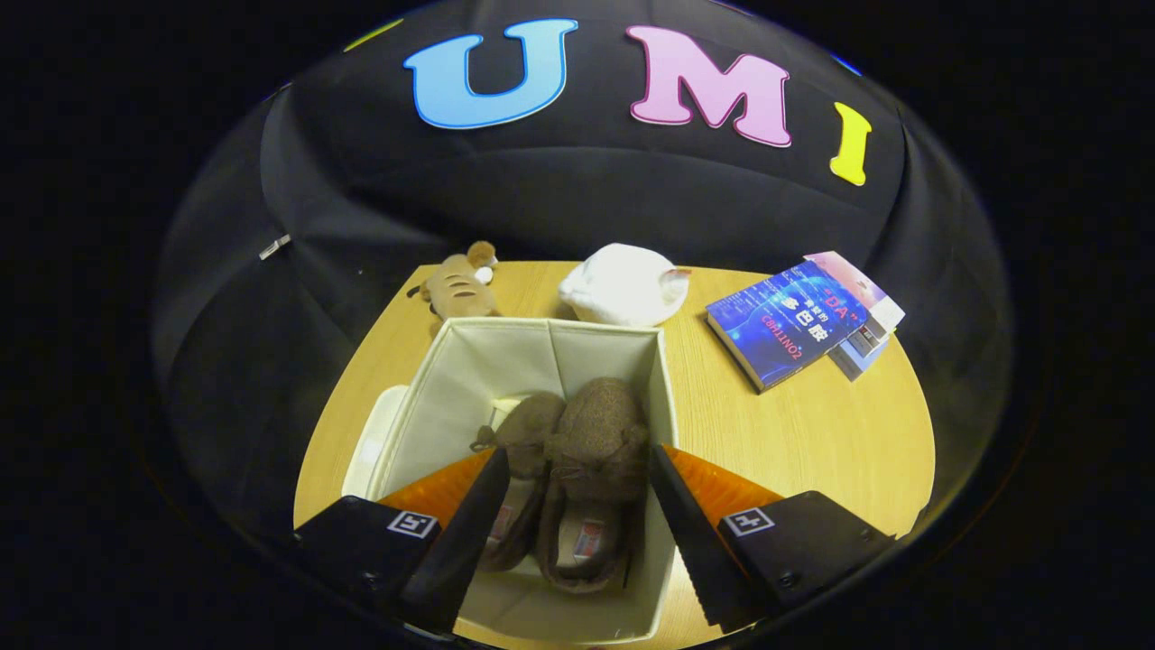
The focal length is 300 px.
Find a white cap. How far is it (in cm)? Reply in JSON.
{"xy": [623, 284], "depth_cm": 36.5}
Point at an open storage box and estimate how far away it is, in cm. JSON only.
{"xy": [469, 361], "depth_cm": 26.9}
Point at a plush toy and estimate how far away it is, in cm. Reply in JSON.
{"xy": [456, 284], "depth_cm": 45.5}
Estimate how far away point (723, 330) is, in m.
0.409
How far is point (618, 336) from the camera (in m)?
0.230
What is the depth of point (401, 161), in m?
0.417
